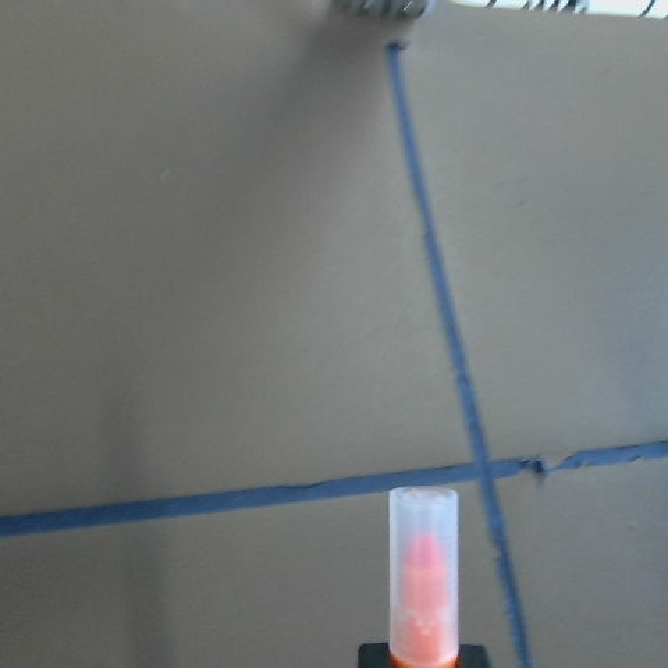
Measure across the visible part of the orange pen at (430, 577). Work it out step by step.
Physical size ≈ 1.6 cm
Edges: (391, 577), (457, 577)
Apparent size = 457 - 391 = 66 px
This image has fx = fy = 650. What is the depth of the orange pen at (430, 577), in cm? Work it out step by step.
Depth = focal length · physical size / apparent size = 650 · 1.6 / 66 = 15.8 cm
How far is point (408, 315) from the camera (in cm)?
40.7
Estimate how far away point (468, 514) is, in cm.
35.2
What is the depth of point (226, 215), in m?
0.417
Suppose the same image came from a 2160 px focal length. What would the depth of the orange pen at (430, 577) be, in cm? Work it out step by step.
Depth = focal length · physical size / apparent size = 2160 · 1.6 / 66 = 52.4 cm
